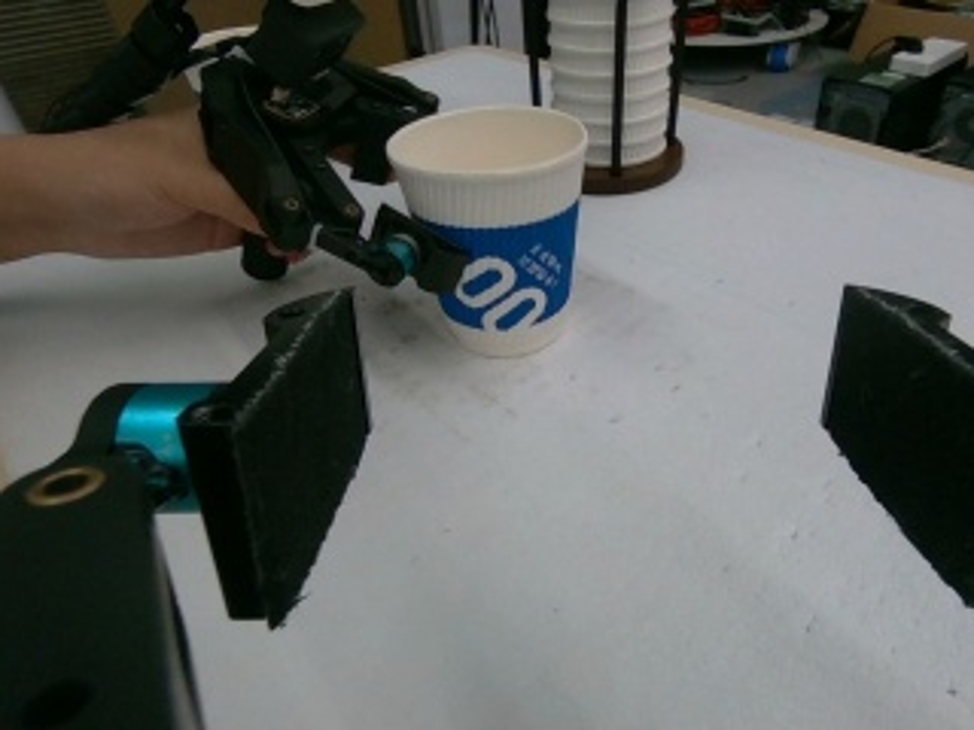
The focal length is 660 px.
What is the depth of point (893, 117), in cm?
150.7
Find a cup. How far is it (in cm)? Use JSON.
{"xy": [515, 199], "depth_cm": 24.6}
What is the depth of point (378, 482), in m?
0.247
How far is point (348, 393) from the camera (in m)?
0.103
